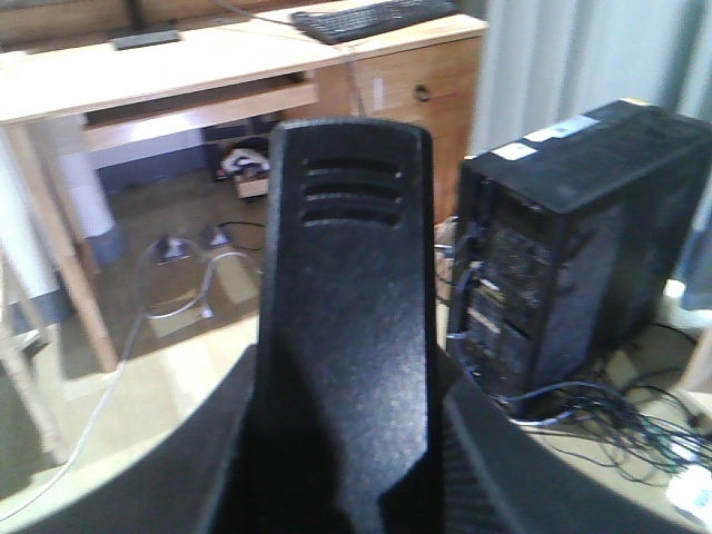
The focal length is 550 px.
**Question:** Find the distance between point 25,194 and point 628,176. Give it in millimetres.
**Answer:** Around 1430 millimetres.

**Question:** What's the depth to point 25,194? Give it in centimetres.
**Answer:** Close to 143.6 centimetres.

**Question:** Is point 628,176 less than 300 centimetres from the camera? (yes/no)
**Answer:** Yes.

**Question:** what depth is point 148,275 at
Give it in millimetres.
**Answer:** Approximately 1827 millimetres.

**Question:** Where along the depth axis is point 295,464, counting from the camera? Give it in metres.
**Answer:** Close to 0.091 metres.

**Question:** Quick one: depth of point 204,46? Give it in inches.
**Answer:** 53.3 inches, roughly.

